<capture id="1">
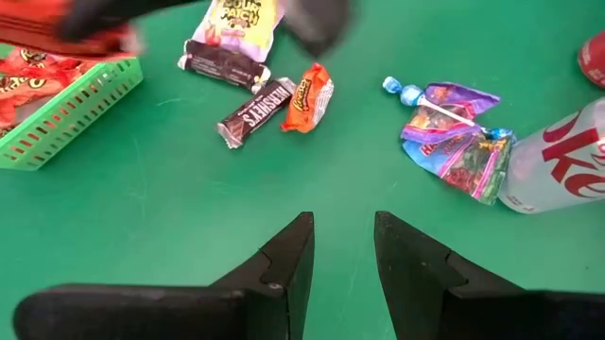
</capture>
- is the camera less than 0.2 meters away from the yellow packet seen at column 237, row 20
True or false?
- False
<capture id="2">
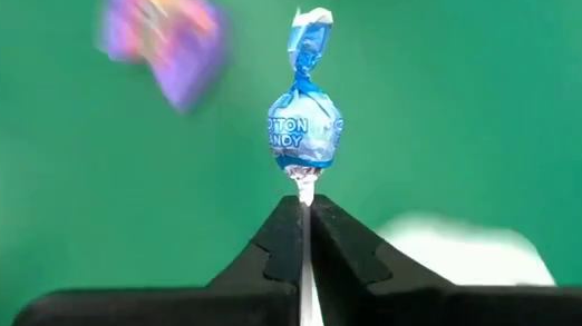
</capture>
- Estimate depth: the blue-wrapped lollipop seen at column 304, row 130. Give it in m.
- 0.087 meters
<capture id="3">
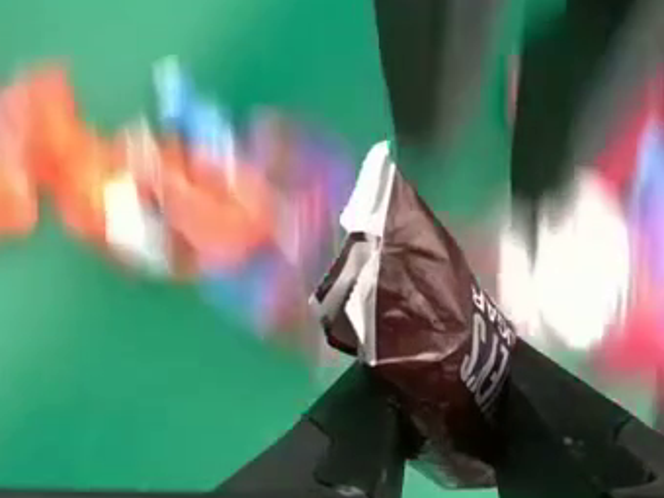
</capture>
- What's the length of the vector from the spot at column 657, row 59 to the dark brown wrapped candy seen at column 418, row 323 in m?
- 0.090 meters
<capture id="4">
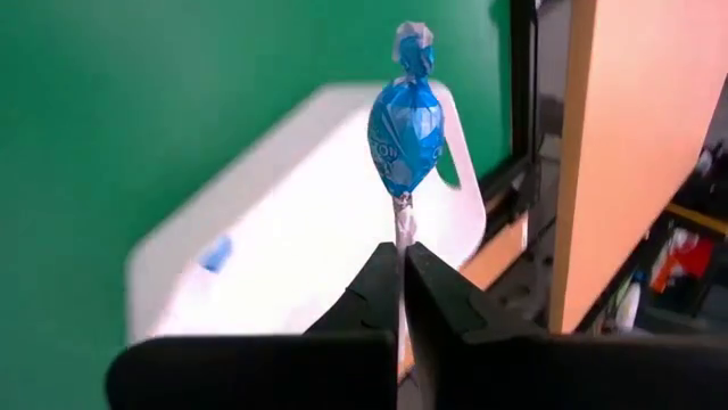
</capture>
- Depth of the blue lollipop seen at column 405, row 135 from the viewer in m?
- 0.086 meters
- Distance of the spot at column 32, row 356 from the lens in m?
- 0.182 meters
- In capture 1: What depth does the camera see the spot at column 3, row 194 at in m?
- 0.253 meters
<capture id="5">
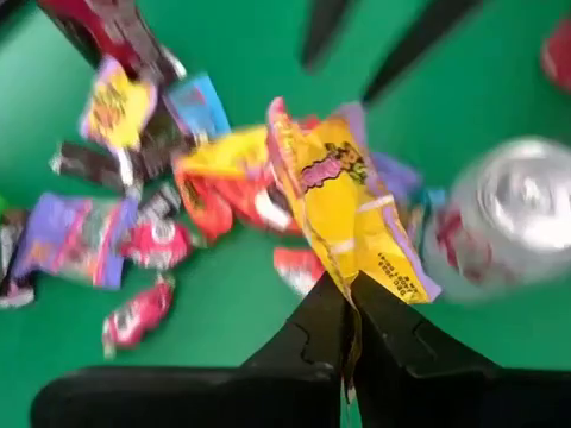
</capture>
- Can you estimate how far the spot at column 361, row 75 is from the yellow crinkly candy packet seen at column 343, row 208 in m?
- 0.276 meters
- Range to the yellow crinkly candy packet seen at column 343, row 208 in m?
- 0.104 meters
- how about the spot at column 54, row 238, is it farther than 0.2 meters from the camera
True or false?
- True
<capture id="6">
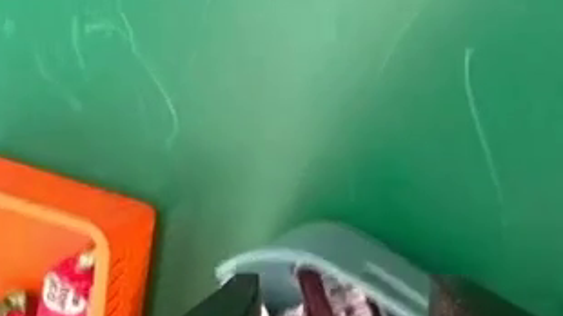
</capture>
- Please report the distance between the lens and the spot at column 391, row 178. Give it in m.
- 0.206 meters
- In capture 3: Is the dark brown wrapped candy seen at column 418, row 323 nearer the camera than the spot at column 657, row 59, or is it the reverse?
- The dark brown wrapped candy seen at column 418, row 323
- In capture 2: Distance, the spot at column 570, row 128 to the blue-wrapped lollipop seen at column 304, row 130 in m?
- 0.256 meters
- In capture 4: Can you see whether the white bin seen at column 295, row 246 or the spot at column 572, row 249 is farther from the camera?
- The spot at column 572, row 249
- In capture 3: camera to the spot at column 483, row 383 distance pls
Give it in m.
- 0.085 meters
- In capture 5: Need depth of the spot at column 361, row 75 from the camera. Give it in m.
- 0.345 meters
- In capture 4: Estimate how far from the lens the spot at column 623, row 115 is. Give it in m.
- 0.531 meters
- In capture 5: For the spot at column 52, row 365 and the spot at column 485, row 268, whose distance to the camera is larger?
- The spot at column 52, row 365
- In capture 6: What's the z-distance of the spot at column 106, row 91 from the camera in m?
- 0.229 meters
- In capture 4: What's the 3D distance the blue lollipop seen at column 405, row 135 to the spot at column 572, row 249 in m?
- 0.589 meters
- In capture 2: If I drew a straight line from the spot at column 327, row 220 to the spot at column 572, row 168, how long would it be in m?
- 0.255 meters
